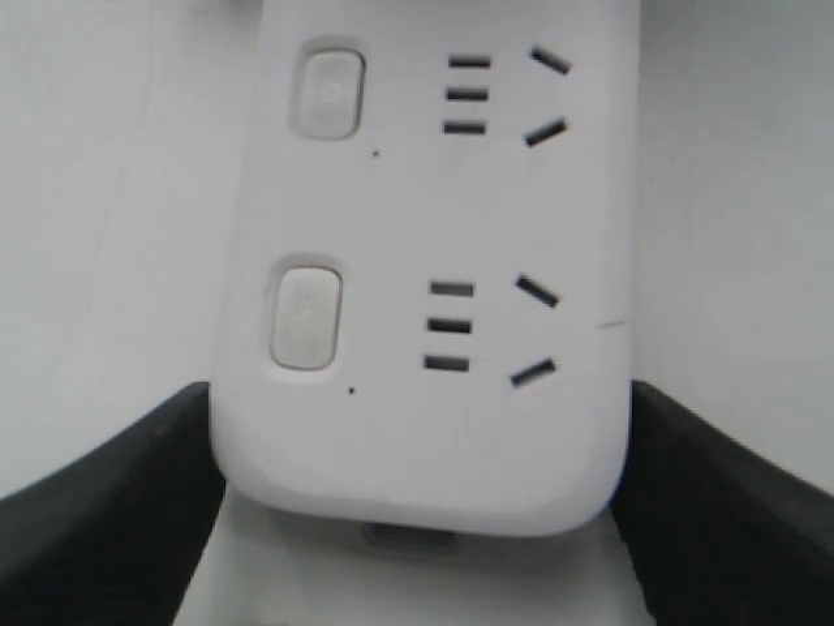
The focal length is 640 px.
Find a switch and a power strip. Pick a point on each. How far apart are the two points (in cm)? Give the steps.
Switch: pixel (308, 290), depth ~ 11.0 cm
Power strip: pixel (421, 371), depth ~ 10.4 cm
Difference across the image ~ 2.3 cm
Depth difference = 11.0 - 10.4 = 0.6 cm
Total distance = sqrt(difference across the image**2 + depth difference**2) = sqrt(2.3**2 + 0.6**2) = 2.4 cm
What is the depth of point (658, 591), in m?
0.103
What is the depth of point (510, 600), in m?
0.125
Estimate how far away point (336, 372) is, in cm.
10.6
